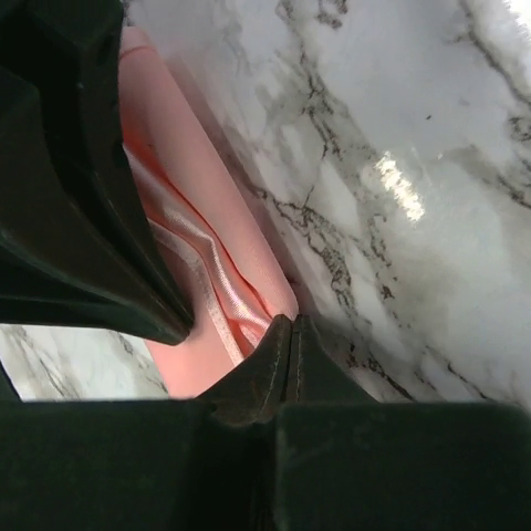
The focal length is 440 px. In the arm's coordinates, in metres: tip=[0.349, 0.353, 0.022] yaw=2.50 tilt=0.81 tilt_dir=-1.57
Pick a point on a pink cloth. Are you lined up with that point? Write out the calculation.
Pink cloth: at (194, 188)
Spot straight below the gripper: (303, 320)
Error right in the image ≈ -0.036 m
Error up in the image ≈ 0.045 m
Image right, in the arm's axes = (cos(yaw), sin(yaw)) = (cos(2.50), sin(2.50)) = (-0.801, 0.598)
Image up, in the arm's axes = (-sin(yaw), cos(yaw)) = (-0.598, -0.801)
Move = error right × image right + error up × image up = -0.036 × (-0.801, 0.598) + 0.045 × (-0.598, -0.801) = (0.002, -0.058) m
Goal = tip + move = (0.349, 0.353) + (0.002, -0.058) = (0.351, 0.295) m
Length of the move = √(0.002² + (-0.058)²) = 0.058 m
Lined up (within 0.02 m)? 0.058 ≥ 0.02, so no
